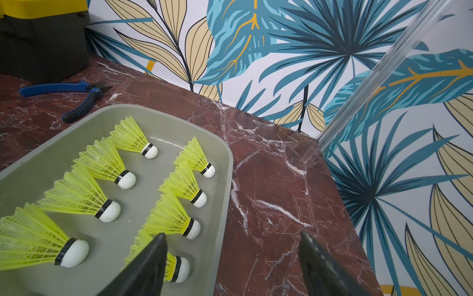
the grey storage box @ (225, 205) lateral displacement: 1.3 centimeters to the left
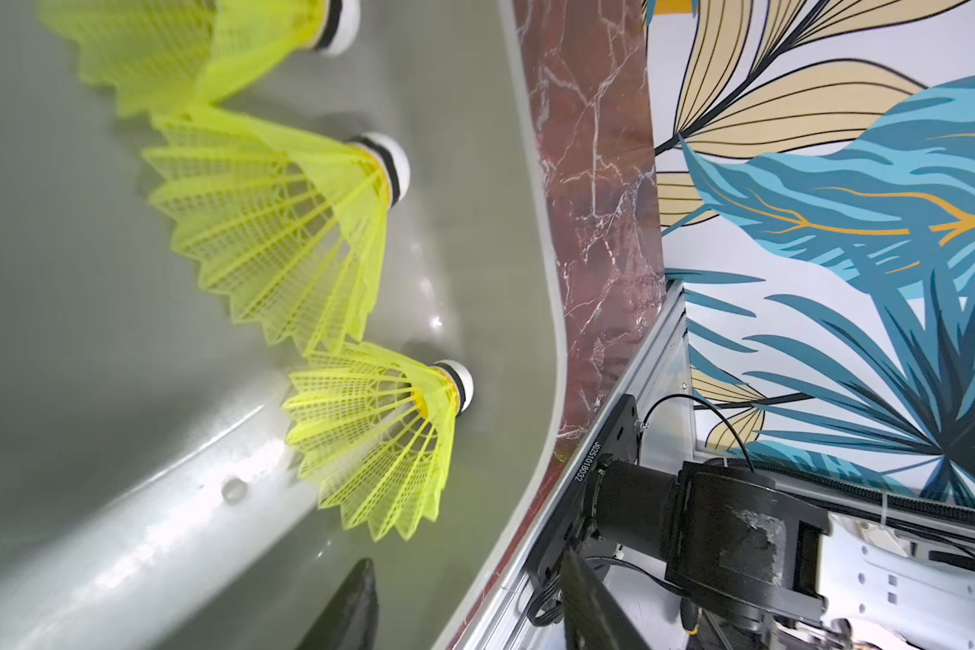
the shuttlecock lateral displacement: 3.7 centimeters to the left
